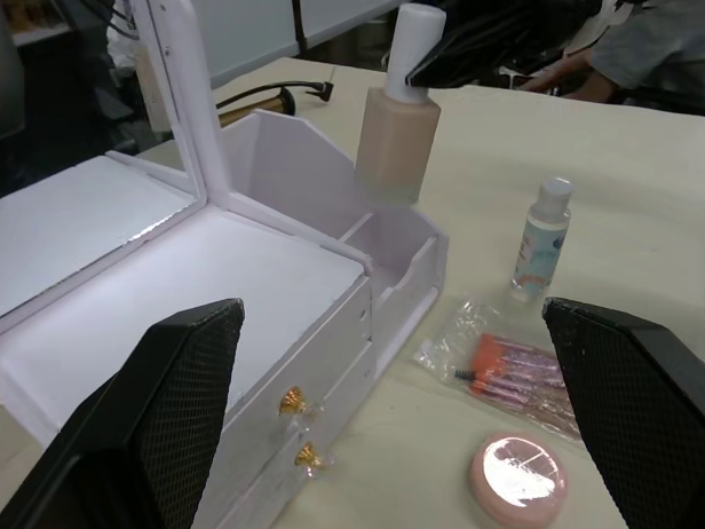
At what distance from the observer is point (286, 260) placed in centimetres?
25.5

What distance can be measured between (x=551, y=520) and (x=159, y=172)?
31.6 cm

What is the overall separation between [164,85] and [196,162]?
0.05m

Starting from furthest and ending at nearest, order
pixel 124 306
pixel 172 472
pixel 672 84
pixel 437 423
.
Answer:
pixel 672 84 > pixel 437 423 > pixel 124 306 > pixel 172 472

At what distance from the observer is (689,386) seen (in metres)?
0.06

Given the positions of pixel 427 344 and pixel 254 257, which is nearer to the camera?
pixel 254 257

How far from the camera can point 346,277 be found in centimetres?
24.2

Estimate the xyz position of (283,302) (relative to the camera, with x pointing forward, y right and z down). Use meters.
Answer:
(0.230, -0.035, 0.019)

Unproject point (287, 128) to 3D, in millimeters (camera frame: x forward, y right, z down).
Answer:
(371, -53, -111)

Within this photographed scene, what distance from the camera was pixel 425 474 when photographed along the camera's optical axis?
0.28 meters

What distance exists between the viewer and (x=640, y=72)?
89.6 cm

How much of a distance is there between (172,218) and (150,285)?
0.05 m

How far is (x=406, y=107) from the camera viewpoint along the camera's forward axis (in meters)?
0.26

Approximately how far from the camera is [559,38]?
227 millimetres

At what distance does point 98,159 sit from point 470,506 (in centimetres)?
34.0

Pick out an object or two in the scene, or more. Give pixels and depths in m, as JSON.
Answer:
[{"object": "beige bottle", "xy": [398, 132], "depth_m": 0.267}]

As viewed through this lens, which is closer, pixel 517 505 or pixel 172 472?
pixel 172 472

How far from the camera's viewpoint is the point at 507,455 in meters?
0.28
